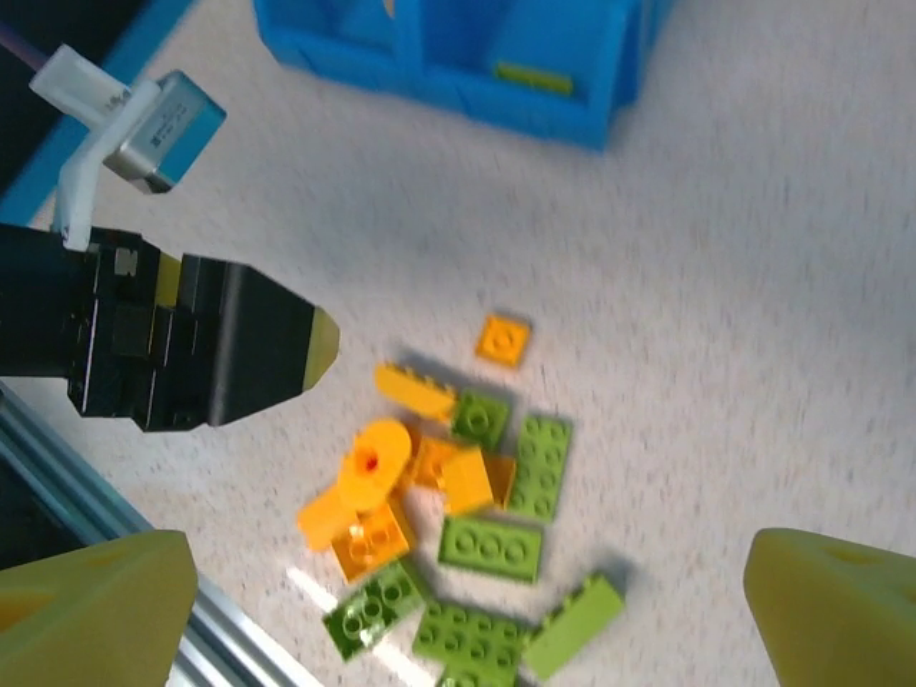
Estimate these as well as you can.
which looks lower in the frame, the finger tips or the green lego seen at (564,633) the green lego seen at (564,633)
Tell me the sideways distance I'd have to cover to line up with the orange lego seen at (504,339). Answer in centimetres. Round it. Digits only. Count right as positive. +3
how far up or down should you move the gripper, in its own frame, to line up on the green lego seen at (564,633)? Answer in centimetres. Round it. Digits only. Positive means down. +21
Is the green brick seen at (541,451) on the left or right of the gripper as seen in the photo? right
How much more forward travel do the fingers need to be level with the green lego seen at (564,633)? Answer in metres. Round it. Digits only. 0.14
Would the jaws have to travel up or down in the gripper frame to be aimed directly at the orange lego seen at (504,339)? down
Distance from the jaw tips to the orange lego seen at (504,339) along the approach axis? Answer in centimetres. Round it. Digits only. 28
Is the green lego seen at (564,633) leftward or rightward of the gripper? right
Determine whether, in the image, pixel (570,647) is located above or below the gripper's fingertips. below
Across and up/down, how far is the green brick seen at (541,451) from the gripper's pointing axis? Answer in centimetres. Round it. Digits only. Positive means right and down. +5, +15
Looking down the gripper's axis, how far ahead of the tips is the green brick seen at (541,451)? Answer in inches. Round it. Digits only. 9
